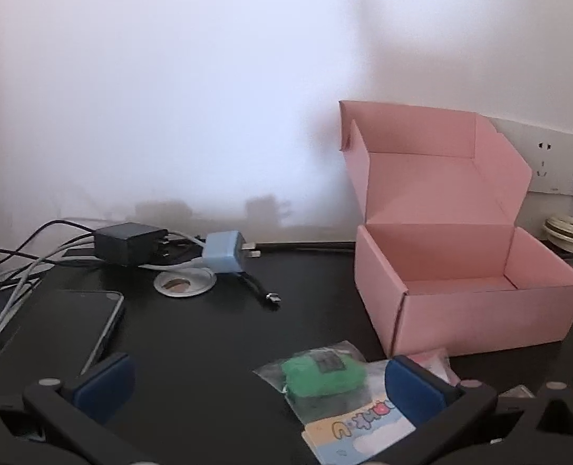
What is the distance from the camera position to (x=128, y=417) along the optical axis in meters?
0.200

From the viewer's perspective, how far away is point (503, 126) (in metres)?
0.431

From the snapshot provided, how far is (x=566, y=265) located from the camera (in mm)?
275

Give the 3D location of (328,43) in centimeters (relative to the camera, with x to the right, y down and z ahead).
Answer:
(4.8, -20.5, 39.1)

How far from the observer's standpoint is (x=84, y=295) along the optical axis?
0.305 m

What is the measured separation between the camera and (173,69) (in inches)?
15.25

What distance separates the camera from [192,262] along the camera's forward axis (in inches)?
14.07

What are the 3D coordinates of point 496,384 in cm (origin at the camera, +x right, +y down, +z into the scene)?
(14.8, 10.1, 22.9)

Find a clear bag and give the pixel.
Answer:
(322, 375)

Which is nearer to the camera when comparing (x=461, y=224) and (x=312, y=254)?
(x=461, y=224)

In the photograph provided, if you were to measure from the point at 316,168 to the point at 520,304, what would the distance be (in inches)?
10.50

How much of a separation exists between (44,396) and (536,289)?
0.292m

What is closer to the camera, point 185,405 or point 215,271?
point 185,405

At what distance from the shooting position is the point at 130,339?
0.888 feet

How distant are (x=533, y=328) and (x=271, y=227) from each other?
0.303 metres

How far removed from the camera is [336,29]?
1.266ft

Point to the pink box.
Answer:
(464, 285)

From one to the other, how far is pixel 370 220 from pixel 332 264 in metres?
0.078

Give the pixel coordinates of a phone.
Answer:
(69, 327)

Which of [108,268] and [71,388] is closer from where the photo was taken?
[71,388]

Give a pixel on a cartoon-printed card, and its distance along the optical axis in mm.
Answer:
[356, 435], 176 mm
